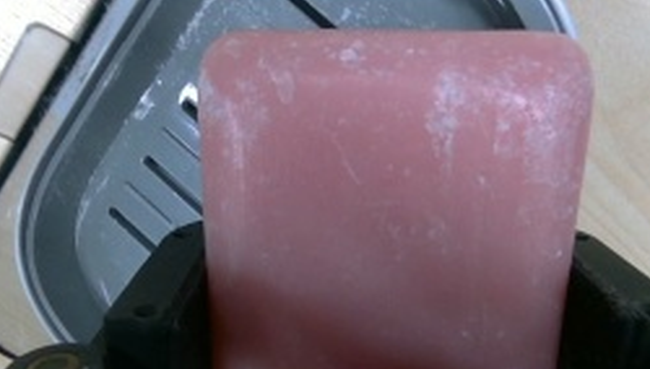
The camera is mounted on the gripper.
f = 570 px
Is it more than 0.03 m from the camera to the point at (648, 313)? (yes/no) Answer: yes
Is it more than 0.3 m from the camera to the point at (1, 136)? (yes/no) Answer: no
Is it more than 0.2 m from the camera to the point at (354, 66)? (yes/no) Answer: no
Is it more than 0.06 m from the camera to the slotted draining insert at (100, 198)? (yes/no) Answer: yes
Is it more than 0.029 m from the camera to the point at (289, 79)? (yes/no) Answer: yes
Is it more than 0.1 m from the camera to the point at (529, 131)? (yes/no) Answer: no
